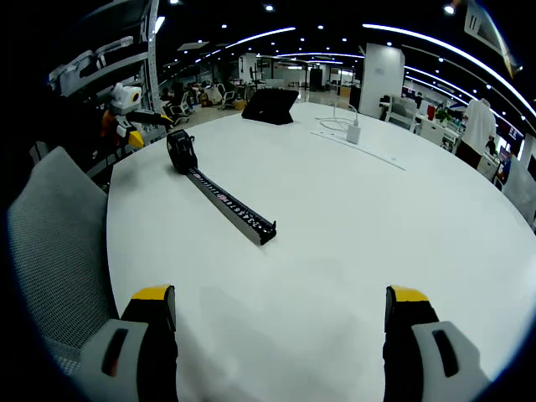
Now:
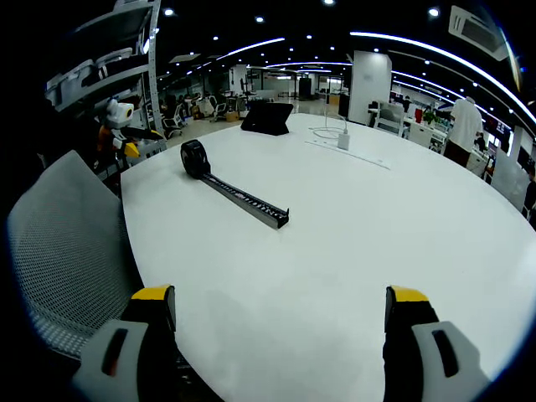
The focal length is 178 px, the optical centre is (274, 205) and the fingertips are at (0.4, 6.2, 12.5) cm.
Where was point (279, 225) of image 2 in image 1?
[263, 239]
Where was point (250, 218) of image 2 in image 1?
[231, 226]
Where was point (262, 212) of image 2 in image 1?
[243, 221]
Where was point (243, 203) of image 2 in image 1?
[224, 207]
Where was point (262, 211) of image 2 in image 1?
[244, 220]
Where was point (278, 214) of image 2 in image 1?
[263, 227]
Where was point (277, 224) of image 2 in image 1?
[260, 238]
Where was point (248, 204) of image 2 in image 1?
[229, 210]
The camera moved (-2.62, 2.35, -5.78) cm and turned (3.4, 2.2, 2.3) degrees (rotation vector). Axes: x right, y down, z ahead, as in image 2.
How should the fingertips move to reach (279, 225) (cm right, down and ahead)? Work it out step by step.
In image 1: (263, 239)
Lens distortion: small
Corrected for the turn = (263, 239) rotated by (-3.4, -2.2, -2.3) degrees = (258, 251)
Shift in y = 251 − 225 = 26 px
Pixels from centre = 251 − 205 = 46 px
Depth = (focal length × move down − pixels from centre × move ahead) ÷ shift = (178 × 2.35 − 46 × (-5.78)) ÷ 26 = (418.3 − (-265.88)) ÷ 26 = 684.18 ÷ 26 = 26.3 cm
Right of the camera = (x − centre x) × depth ÷ focal length = (279 − 274) × 26.3 ÷ 178 = 0.7 cm
Down from the camera = (y − centre y) × depth ÷ focal length = (225 − 205) × 26.3 ÷ 178 = 3.0 cm
Offset = (right, down, depth) − fingertips = (0.7, 3.0, 26.3) − (0.4, 6.2, 12.5) = (0.3, -3.2, 13.8) cm
Between the fingers? no
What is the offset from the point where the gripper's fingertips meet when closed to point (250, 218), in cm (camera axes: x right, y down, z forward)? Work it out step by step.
In image 1: (231, 226)
Lens distortion: small
Corrected for the turn = (231, 226) rotated by (-3.4, -2.2, -2.3) degrees = (224, 239)
Shift in x = 224 − 250 = -26 px
Pixels from centre = 224 − 274 = -50 px
Depth = (focal length × move right − pixels from centre × move ahead) ÷ shift = (178 × (-2.62) − (-50) × (-5.78)) ÷ (-26) = (-466.36 − 289) ÷ (-26) = -755.36 ÷ (-26) = 29.1 cm
Right of the camera = (x − centre x) × depth ÷ focal length = (250 − 274) × 29.1 ÷ 178 = -3.9 cm
Down from the camera = (y − centre y) × depth ÷ focal length = (218 − 205) × 29.1 ÷ 178 = 2.1 cm
Offset = (right, down, depth) − fingertips = (-3.9, 2.1, 29.1) − (0.4, 6.2, 12.5) = (-4.3, -4.1, 16.6) cm
Between the fingers? no
